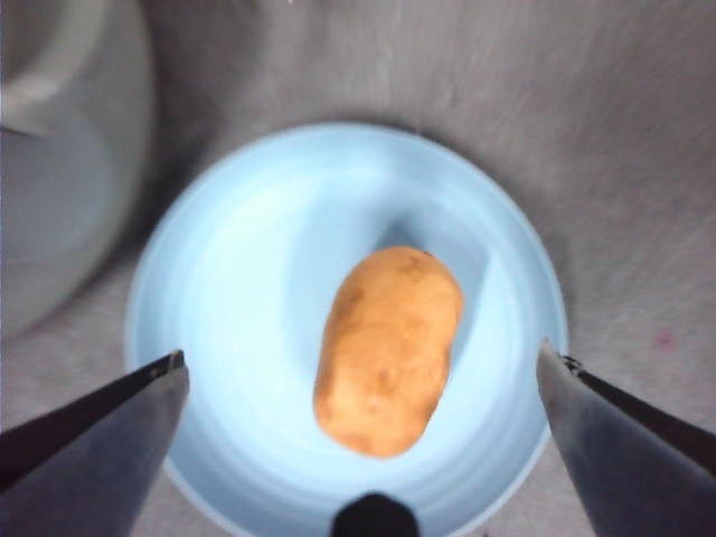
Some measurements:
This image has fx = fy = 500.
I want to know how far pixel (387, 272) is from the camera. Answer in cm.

20.6 centimeters

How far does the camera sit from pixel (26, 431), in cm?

8.7 centimeters

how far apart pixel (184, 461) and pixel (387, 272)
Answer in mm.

135 millimeters

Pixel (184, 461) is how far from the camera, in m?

0.240 meters

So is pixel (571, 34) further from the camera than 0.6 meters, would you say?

no

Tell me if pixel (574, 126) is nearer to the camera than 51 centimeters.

yes

